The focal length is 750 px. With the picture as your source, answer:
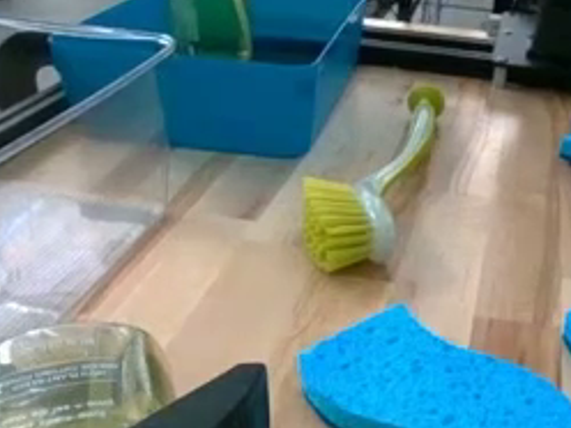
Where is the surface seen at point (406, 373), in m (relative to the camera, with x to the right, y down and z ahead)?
(0.050, 0.066, 0.300)

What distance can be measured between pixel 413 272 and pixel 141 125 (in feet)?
0.531

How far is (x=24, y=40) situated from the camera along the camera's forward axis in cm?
51.1

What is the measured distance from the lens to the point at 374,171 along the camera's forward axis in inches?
20.53

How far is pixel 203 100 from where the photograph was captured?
531 mm

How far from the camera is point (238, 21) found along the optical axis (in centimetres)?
69.9

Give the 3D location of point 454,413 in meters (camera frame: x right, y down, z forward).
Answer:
(0.066, 0.077, 0.279)

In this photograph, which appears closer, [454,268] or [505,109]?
[454,268]

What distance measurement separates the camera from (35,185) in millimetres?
338

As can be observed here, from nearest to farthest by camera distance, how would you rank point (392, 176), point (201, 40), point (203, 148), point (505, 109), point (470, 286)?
point (470, 286), point (392, 176), point (203, 148), point (505, 109), point (201, 40)

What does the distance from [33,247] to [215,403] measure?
0.919ft

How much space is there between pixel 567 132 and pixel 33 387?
0.488m

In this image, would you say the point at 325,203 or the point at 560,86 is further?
the point at 560,86

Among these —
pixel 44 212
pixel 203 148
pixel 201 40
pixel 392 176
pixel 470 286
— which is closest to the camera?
pixel 44 212

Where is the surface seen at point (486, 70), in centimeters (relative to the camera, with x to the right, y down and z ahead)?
(19.5, -13.9, 71.0)

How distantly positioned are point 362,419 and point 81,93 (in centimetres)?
34.3

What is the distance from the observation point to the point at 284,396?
317mm

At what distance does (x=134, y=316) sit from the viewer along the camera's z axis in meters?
0.373

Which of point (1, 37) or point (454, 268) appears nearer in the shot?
point (454, 268)

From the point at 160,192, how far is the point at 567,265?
24.0 cm

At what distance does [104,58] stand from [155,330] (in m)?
0.203

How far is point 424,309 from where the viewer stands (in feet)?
1.215

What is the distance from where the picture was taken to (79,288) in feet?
1.264
